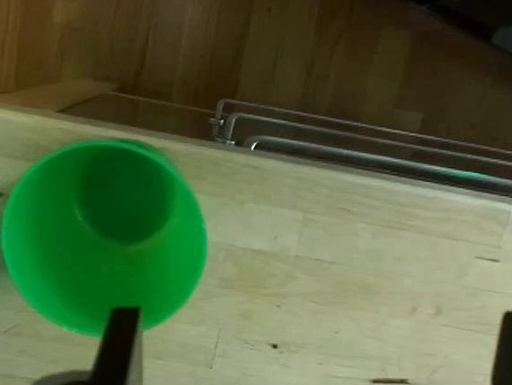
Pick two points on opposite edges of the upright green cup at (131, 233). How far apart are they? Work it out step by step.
Actual span ≈ 7.7 cm
Opposite edges: (1, 249), (205, 225)
Span in pixels = sqrt((205 - 1)^2 + (249 - 225)^2) = 205 px
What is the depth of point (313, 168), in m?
0.32
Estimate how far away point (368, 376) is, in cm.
35.4
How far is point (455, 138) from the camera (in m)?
1.20
